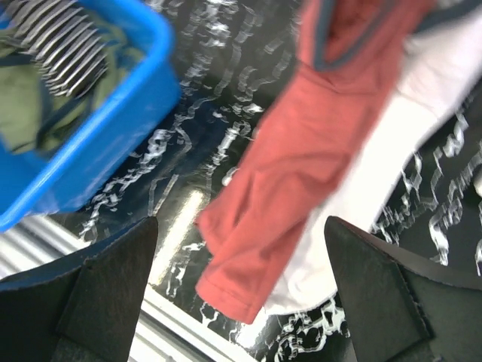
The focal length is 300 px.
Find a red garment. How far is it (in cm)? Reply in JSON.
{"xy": [318, 124], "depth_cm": 34.2}
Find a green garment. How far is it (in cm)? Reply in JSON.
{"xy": [22, 101], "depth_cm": 40.7}
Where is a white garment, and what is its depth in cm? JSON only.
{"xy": [442, 68], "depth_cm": 25.4}
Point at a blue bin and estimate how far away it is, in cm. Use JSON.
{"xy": [38, 185], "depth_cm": 31.0}
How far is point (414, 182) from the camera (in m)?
0.362
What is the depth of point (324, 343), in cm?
34.5
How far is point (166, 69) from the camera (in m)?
0.362
